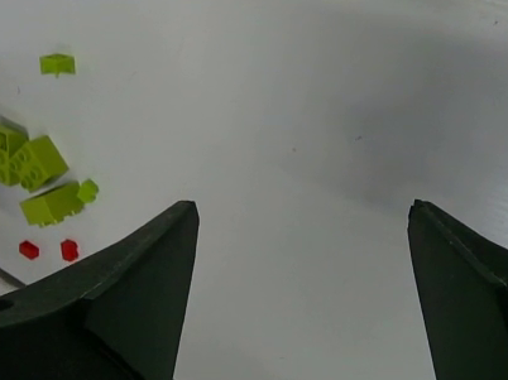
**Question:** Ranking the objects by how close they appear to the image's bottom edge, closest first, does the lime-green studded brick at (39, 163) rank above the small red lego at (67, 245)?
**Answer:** no

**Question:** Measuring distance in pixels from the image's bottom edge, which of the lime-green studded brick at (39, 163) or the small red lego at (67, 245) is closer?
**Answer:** the small red lego

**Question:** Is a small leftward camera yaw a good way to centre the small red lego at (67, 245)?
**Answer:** yes

